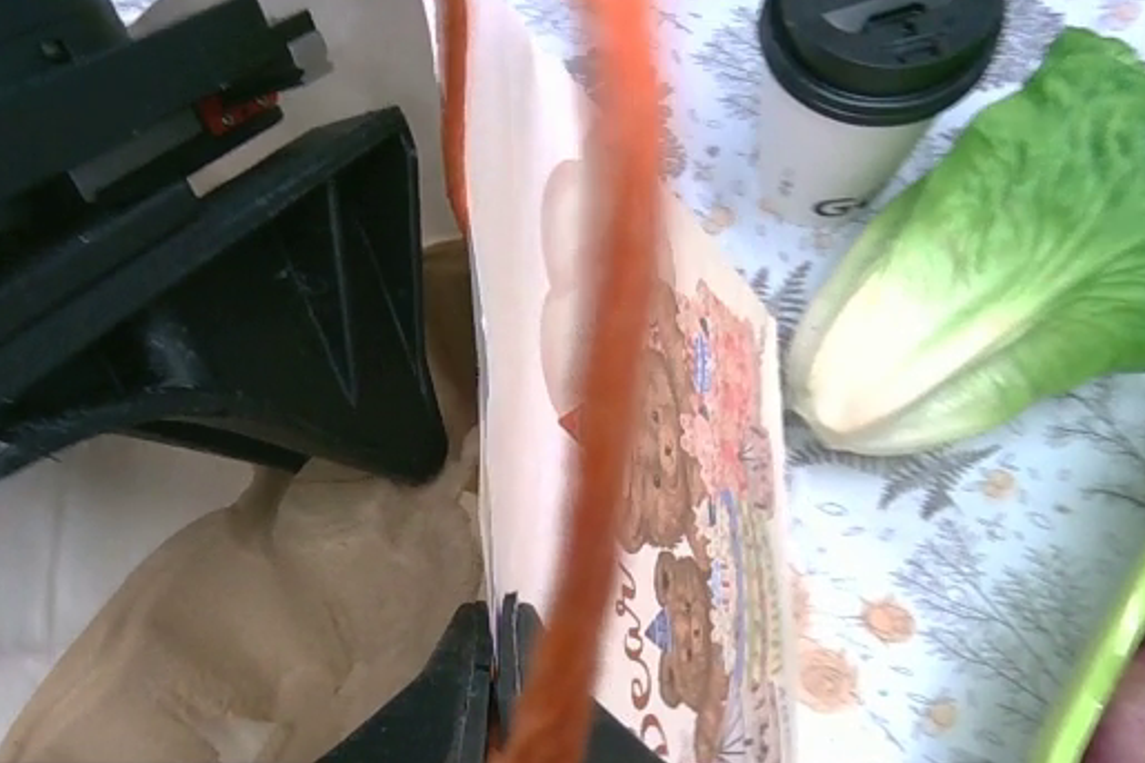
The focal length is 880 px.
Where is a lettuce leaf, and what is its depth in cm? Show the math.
Position in the image: (1008, 234)
Edges: (930, 169), (1128, 373)
Span in pixels = √((1128 − 930)² + (373 − 169)²) = 284 px
True span ≈ 11.1 cm
Distance from the camera = focal length × true span ÷ span in pixels = 880 × 11.1 ÷ 284 = 34.4 cm
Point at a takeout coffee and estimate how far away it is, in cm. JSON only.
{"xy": [879, 58], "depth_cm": 31.2}
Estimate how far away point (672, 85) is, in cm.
45.5
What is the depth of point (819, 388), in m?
0.369
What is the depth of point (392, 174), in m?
0.161
